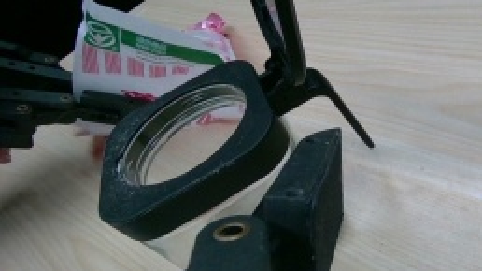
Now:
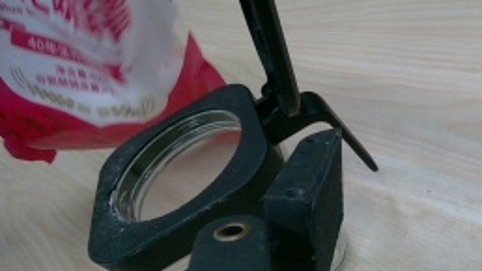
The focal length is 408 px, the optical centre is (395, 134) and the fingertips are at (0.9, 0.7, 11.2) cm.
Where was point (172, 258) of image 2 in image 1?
[182, 220]
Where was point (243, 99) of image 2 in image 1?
[247, 74]
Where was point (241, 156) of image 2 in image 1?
[248, 124]
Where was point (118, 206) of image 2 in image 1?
[126, 172]
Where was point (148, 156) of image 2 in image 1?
[153, 127]
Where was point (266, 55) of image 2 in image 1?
[272, 31]
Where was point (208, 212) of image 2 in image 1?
[217, 175]
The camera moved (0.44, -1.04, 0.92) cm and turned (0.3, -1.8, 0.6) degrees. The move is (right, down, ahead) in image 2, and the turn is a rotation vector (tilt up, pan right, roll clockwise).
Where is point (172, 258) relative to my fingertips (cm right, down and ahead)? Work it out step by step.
Same point in image 1: (182, 220)
Lens distortion: small
Corrected for the turn = (182, 220) rotated by (-0.3, 1.8, -0.6) degrees = (199, 223)
Shift in y = 223 - 258 = -35 px
Pixels from centre = 223 - 134 = 89 px
Depth = (focal length * move down - pixels from centre * move ahead) / shift = (408 * (-1.04) - 89 * 0.92) / (-35) = (-424.32 - 81.88) / (-35) = -506.2 / (-35) = 14.5 cm
Right of the camera = (x - centre x) * depth / focal length = (172 - 395) * 14.5 / 408 = -7.9 cm
Down from the camera = (y - centre y) * depth / focal length = (258 - 134) * 14.5 / 408 = 4.4 cm
Offset = (right, down, depth) - fingertips = (-7.9, 4.4, 14.5) - (0.9, 0.7, 11.2) = (-8.8, 3.7, 3.3) cm
Is that point where the fingertips would close? no
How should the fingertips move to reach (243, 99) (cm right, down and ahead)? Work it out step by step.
Same point in image 1: (247, 74)
Lens distortion: small
Corrected for the turn = (247, 74) rotated by (-0.3, 1.8, -0.6) degrees = (261, 78)
Shift in y = 78 - 99 = -21 px
Pixels from centre = 78 - 134 = -56 px
Depth = (focal length * move down - pixels from centre * move ahead) / shift = (408 * (-1.04) - (-56) * 0.92) / (-21) = (-424.32 - (-51.52)) / (-21) = -372.8 / (-21) = 17.8 cm
Right of the camera = (x - centre x) * depth / focal length = (243 - 395) * 17.8 / 408 = -6.6 cm
Down from the camera = (y - centre y) * depth / focal length = (99 - 134) * 17.8 / 408 = -1.5 cm
Offset = (right, down, depth) - fingertips = (-6.6, -1.5, 17.8) - (0.9, 0.7, 11.2) = (-7.5, -2.2, 6.6) cm
Is that point where the fingertips would close? no
